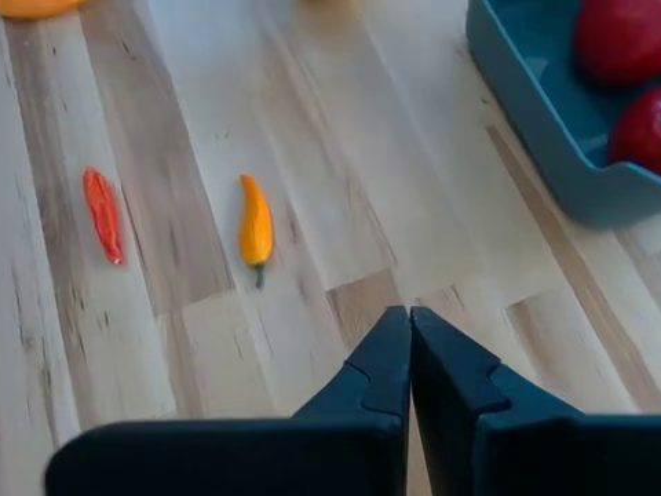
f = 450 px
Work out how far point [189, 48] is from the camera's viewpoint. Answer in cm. The camera is 30.1 cm from point [189, 48].
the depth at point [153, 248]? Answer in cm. The camera is 25.4 cm from point [153, 248].
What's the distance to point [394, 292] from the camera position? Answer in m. Roughly 0.247 m.
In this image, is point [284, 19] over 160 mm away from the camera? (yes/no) Yes
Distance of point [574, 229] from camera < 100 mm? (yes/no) No
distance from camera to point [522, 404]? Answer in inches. Roughly 2.3 in.
